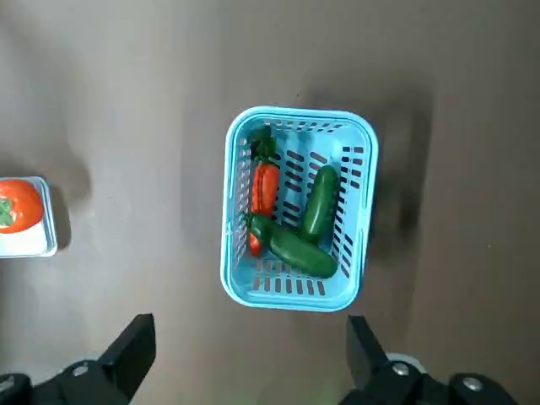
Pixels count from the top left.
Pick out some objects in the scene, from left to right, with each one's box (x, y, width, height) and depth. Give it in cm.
1. red tomato: [0, 179, 44, 55]; 50.6 cm
2. white plastic tray: [0, 176, 57, 82]; 57.6 cm
3. blue plastic basket: [221, 106, 157, 205]; 56.7 cm
4. green cucumber: [246, 213, 92, 65]; 52.5 cm
5. green cucumber: [299, 165, 40, 80]; 54.5 cm

